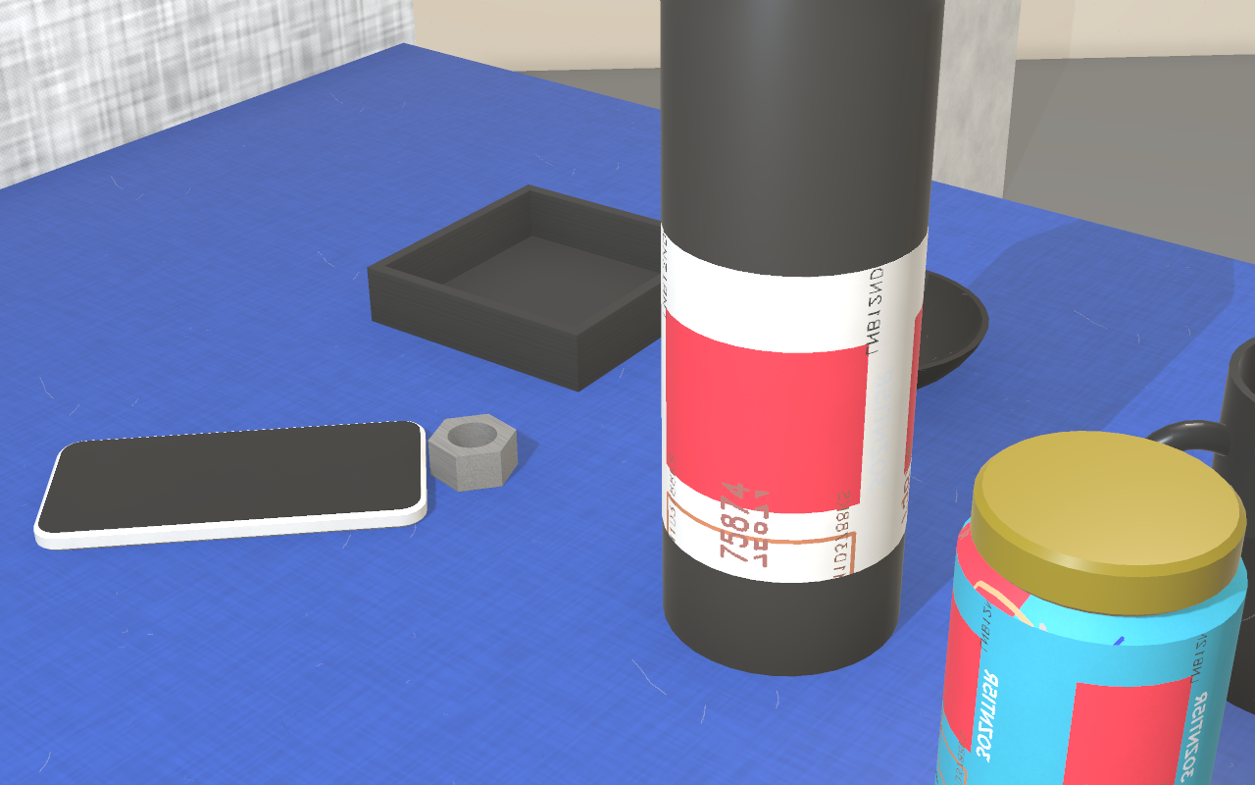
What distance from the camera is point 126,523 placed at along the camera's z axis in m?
0.708

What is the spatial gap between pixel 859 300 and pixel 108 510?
327 mm

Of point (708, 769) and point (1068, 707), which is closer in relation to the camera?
point (1068, 707)

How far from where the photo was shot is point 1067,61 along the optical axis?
3544mm

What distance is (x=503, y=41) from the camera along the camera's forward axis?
350.5cm

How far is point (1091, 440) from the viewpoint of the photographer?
1.568 feet

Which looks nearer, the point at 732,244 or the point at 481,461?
the point at 732,244

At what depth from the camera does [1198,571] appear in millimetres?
430

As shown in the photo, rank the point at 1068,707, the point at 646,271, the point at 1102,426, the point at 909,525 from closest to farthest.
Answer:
the point at 1068,707, the point at 909,525, the point at 1102,426, the point at 646,271

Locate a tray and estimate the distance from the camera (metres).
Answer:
(535, 275), 0.914 metres

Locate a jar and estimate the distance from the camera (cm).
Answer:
(1092, 616), 43.5 cm

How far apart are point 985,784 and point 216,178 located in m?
0.698

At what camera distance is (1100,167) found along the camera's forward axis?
306.2cm

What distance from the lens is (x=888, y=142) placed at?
54.2cm

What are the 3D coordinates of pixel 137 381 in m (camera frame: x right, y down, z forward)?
(-0.226, -0.005, 0.827)

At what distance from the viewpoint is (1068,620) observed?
43.7 centimetres

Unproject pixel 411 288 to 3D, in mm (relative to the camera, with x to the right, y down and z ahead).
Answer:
(-102, -49, 851)

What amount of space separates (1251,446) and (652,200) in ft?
1.586

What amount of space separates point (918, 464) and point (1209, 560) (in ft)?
1.064
